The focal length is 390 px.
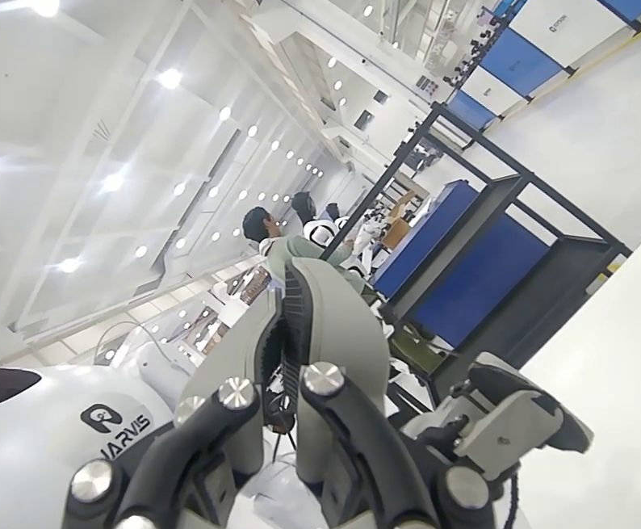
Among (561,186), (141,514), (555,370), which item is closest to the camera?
(141,514)

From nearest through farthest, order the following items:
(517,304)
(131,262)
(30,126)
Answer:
(517,304) < (30,126) < (131,262)

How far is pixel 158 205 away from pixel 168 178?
465mm

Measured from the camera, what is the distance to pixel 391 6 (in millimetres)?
6023

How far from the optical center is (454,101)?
6344mm

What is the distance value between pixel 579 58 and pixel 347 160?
3.391 meters

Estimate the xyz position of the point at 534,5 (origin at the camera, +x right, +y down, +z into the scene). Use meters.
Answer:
(2.101, -2.525, 4.045)

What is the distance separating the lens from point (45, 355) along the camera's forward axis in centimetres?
493.8

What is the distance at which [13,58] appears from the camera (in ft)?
10.331

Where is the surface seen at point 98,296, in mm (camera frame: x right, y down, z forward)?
(-3444, 509, 5677)

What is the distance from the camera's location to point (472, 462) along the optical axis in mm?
197

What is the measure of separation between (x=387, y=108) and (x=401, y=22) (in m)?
1.312

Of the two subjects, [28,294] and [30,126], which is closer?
[30,126]

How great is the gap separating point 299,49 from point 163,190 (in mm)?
2988

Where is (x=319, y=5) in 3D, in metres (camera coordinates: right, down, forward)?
(0.021, -3.122, 4.795)

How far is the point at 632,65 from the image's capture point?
3.349m

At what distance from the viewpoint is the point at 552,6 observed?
154.29 inches

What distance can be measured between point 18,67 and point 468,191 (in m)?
4.005

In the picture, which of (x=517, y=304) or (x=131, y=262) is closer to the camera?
(x=517, y=304)

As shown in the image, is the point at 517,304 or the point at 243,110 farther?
the point at 243,110

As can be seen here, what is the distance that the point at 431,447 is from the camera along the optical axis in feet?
0.723

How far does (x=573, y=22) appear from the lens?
3.915m

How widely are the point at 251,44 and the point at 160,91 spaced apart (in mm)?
1624
